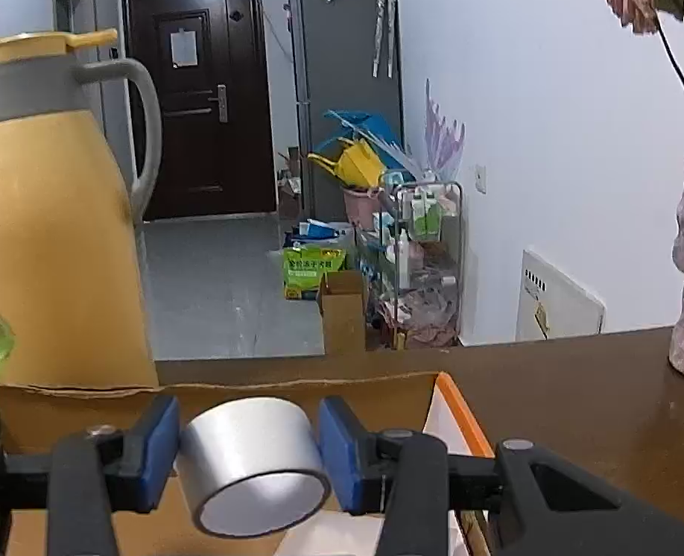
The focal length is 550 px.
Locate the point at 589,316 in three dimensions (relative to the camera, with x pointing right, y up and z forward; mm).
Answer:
(534, -80, 1108)

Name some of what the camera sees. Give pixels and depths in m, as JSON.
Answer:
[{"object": "silver metal cylinder", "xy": [257, 457], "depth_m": 0.127}, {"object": "brown table", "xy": [619, 409], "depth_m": 0.424}]

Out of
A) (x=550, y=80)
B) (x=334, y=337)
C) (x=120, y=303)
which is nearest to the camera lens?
(x=120, y=303)

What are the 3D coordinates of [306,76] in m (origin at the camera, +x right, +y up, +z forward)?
(-0.163, 1.058, 2.788)

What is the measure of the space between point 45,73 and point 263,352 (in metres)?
2.084

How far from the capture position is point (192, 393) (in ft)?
1.125

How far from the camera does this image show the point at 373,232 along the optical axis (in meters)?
2.461

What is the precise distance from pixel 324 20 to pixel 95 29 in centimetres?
199.8

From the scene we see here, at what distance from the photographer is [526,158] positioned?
4.649 feet

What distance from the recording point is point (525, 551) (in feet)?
0.199

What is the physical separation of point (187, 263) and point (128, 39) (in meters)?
2.168

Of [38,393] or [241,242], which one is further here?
[241,242]

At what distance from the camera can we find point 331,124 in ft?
9.125

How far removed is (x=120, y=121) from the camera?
4174 mm

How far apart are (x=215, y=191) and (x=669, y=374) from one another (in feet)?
14.467

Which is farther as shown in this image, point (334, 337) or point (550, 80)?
point (334, 337)

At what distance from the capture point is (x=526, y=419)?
0.420m

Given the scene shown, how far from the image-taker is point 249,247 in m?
3.842
